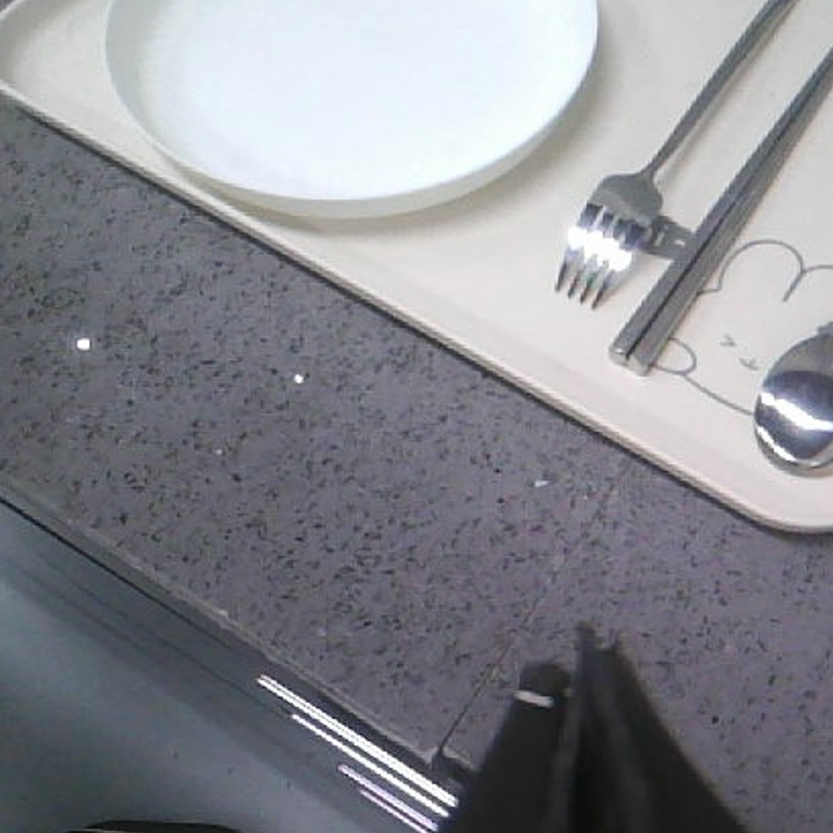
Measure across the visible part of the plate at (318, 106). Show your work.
True size ≈ 16.1 cm
Edge pixels: (127, 105), (565, 105)
Size in the image = 565 − 127 = 438 px
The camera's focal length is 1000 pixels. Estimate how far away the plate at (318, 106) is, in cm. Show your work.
Depth = focal length × true size / size in the image = 1000 × 16.1 / 438 = 36.8 cm
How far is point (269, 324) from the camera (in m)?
0.342
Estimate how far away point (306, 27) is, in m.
0.402
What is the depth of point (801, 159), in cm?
37.8
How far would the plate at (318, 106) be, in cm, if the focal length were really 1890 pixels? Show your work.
Depth = focal length × true size / size in the image = 1890 × 16.1 / 438 = 69.5 cm
